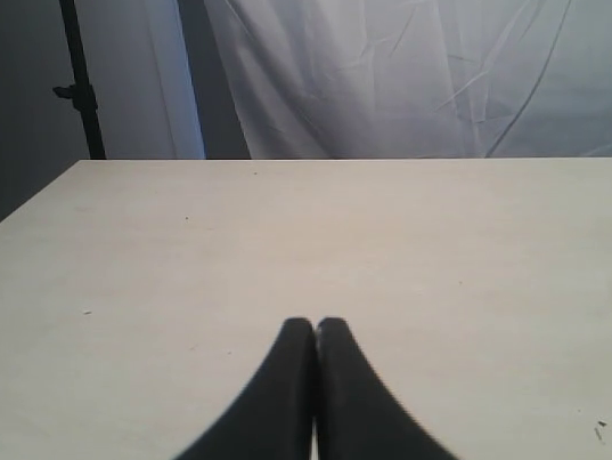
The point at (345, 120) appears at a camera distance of 85 cm.
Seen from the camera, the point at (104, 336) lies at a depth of 43 cm.
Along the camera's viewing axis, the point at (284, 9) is 80 cm out.
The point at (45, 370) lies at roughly 40 cm from the camera.
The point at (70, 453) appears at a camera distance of 34 cm.
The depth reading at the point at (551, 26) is 71 cm.
